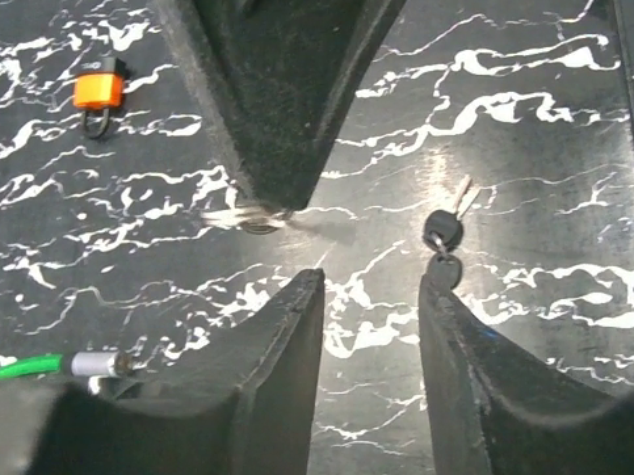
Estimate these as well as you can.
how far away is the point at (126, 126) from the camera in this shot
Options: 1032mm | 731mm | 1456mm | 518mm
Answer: 518mm
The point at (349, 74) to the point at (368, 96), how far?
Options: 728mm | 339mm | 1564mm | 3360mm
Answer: 339mm
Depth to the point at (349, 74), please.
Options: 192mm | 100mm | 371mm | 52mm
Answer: 100mm
